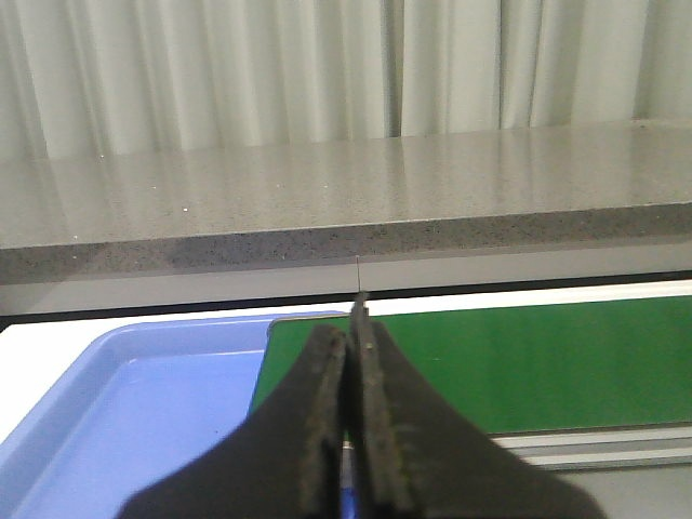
Prompt: In terms of distance from the camera, does the blue tray near [131, 423] exceed the green belt near [508, 362]?
Response: Yep.

Prompt: the camera and pixel [534, 409] more than 20 in apart?
Response: Nope.

Prompt: What's the distance from my viewpoint to pixel [377, 106]? Use inches. A rough figure will do.
Response: 45 in.

